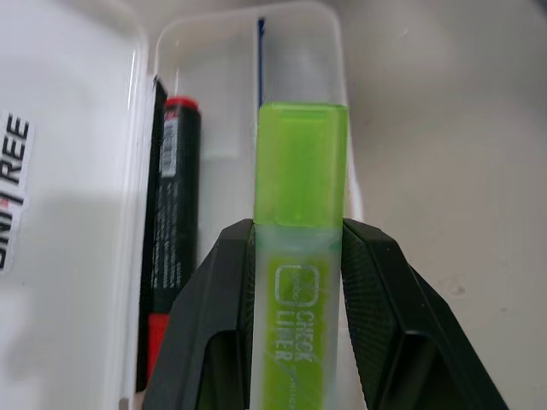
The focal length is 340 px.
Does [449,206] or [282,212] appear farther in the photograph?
[449,206]

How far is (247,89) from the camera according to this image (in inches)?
6.58

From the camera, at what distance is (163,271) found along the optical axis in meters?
0.134

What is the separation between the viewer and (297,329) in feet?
0.295

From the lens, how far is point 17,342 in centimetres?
10.5

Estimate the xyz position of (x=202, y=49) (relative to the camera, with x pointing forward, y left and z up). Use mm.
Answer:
(173, 36, 81)

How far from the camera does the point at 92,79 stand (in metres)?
0.137

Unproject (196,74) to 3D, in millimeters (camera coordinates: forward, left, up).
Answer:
(170, 39, 67)

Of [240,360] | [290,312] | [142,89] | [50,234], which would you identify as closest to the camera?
[240,360]

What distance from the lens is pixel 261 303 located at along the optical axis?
9.3 centimetres

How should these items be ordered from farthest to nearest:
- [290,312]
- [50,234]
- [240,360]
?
[50,234] → [290,312] → [240,360]

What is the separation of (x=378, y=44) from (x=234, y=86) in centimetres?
7.2

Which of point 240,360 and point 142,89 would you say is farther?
point 142,89

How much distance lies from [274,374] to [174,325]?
0.134 feet

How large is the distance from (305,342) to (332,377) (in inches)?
0.48

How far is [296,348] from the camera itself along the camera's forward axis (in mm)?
90

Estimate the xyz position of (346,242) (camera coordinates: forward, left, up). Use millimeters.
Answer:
(93, -20, -10)

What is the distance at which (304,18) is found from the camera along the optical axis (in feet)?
0.565

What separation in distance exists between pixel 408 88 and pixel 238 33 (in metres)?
0.090

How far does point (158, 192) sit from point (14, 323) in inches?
2.60

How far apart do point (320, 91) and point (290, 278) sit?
102 millimetres

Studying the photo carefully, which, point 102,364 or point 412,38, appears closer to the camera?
point 102,364

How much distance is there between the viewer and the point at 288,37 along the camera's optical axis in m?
0.170
